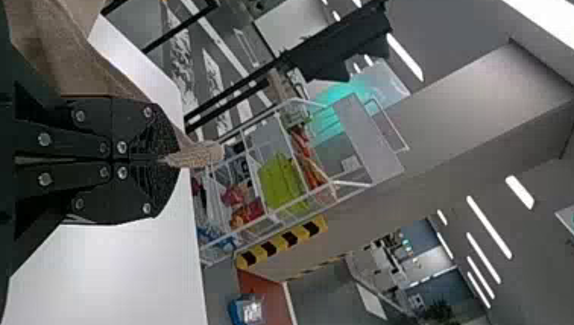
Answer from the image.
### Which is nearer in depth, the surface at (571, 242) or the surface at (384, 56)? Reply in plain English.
Between the surface at (571, 242) and the surface at (384, 56), the one that comes first in depth is the surface at (384, 56).

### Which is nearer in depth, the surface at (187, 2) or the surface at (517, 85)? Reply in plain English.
Between the surface at (187, 2) and the surface at (517, 85), the one that comes first in depth is the surface at (517, 85).

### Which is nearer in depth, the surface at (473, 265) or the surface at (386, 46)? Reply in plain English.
Between the surface at (473, 265) and the surface at (386, 46), the one that comes first in depth is the surface at (386, 46).

